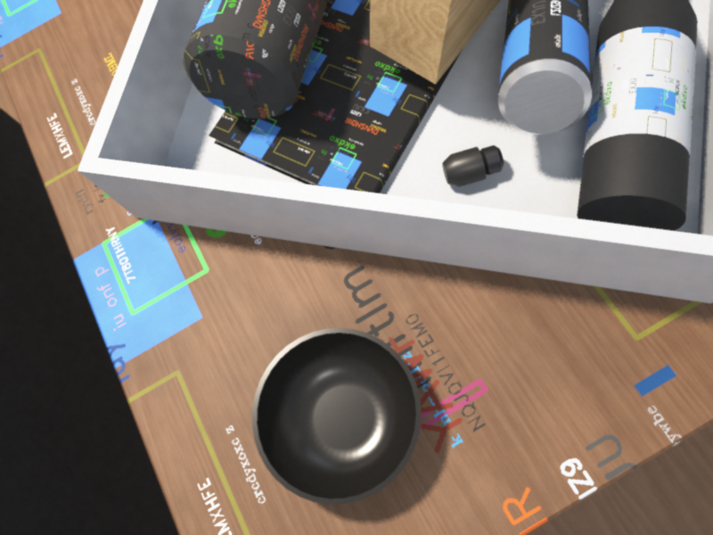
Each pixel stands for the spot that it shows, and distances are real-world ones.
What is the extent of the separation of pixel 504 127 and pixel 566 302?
0.134 metres

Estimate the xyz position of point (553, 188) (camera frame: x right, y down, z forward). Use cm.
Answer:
(13.4, -5.3, 41.0)

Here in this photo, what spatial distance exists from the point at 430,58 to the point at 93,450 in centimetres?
54.8

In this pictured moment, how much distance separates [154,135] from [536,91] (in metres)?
0.273

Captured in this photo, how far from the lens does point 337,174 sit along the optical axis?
0.428 m

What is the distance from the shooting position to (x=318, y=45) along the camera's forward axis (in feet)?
1.535

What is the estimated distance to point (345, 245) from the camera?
16.44 inches

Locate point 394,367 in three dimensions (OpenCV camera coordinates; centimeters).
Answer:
(2.3, 6.1, 37.2)

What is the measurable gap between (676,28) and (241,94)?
27.7 cm

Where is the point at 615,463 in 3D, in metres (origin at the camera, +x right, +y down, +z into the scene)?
(0.150, 0.114, 0.352)

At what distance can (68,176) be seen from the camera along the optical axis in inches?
19.05

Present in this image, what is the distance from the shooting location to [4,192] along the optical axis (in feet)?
2.642

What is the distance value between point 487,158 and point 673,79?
0.116 m

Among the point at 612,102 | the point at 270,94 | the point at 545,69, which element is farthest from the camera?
the point at 270,94

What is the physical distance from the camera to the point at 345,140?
43.6 cm

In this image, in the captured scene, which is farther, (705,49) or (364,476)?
(705,49)

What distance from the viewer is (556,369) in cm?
37.5

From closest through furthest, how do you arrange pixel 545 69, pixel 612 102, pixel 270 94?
pixel 545 69 < pixel 612 102 < pixel 270 94

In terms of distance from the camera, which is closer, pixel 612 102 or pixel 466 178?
pixel 612 102

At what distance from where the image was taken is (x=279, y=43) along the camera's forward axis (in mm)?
383

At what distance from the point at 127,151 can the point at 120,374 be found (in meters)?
0.155

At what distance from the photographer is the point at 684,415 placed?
355mm

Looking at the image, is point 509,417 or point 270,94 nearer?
point 509,417
